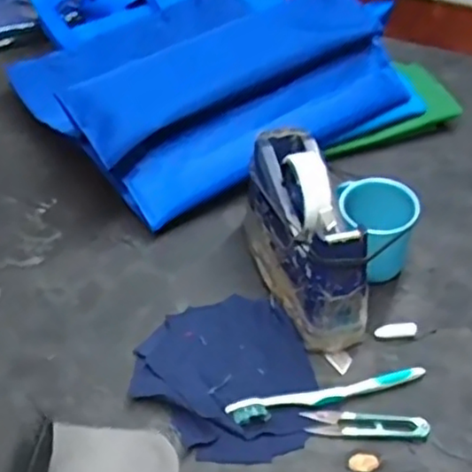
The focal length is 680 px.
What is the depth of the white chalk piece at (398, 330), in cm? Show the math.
Opposite edges: (373, 333), (417, 329)
True size across the view: about 4.1 cm
Size in the image = sqrt((417 - 373)^2 + (333 - 329)^2) = 44 px
Distance = focal length * true size / size in the image = 680 * 4.1 / 44 = 63.4 cm
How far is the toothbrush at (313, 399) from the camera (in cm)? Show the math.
Opposite edges: (229, 414), (425, 370)
True size across the view: about 17.1 cm
Size in the image = sqrt((425 - 229)^2 + (414 - 370)^2) = 201 px
Distance = focal length * true size / size in the image = 680 * 17.1 / 201 = 57.9 cm
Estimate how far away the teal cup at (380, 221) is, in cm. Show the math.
Opposite edges: (378, 176), (378, 283)
True size across the view: about 10.5 cm
Size in the image = 283 - 176 = 107 px
Distance = focal length * true size / size in the image = 680 * 10.5 / 107 = 66.7 cm
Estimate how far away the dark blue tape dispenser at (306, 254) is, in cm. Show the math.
Opposite edges: (256, 140), (361, 341)
True size across the view: about 21.5 cm
Size in the image = sqrt((361 - 256)^2 + (341 - 140)^2) = 227 px
Distance = focal length * true size / size in the image = 680 * 21.5 / 227 = 64.4 cm
